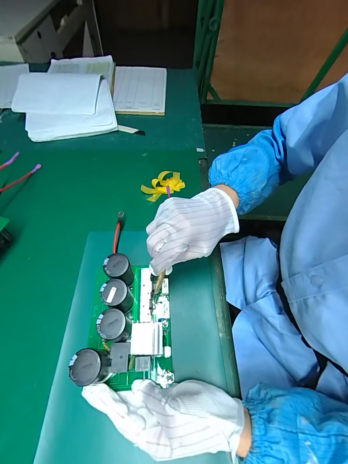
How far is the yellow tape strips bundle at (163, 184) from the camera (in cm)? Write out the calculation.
Edges: (140, 190), (180, 173)
Physical size: about 8.9 cm
Size in pixels = sqrt((180 - 140)^2 + (190 - 173)^2) = 43 px
Focal length: about 220 px
Depth = focal length * physical size / size in pixels = 220 * 8.9 / 43 = 45.5 cm
